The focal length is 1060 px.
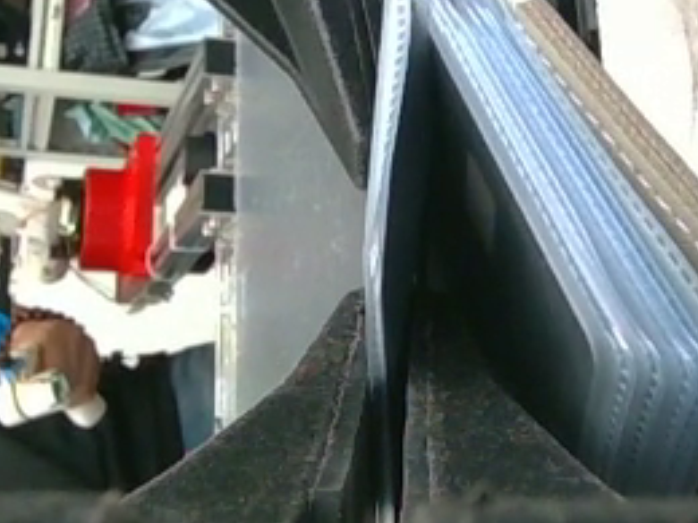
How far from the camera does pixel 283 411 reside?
10.2 centimetres

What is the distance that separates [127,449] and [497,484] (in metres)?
1.131

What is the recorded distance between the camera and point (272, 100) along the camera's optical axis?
749mm

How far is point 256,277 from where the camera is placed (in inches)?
30.08

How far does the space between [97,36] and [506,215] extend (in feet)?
6.899

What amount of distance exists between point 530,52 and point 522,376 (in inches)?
1.44

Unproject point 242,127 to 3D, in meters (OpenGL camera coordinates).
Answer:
(-0.082, 0.106, -0.831)

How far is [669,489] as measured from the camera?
106 millimetres

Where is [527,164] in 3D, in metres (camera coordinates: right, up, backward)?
(0.019, 0.010, -0.108)

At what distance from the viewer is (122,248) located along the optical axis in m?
1.109

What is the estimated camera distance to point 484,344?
0.411 ft

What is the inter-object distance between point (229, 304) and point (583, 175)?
0.742 metres

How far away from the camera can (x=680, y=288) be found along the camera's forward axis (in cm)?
10.1

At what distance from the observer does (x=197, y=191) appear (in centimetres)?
87.0

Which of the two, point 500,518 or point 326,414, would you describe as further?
point 326,414

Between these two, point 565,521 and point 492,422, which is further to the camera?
point 492,422

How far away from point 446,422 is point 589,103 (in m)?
0.041

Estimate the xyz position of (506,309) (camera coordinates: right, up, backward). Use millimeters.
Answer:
(18, -5, -118)

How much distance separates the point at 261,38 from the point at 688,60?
0.472ft

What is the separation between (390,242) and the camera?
11.4 cm
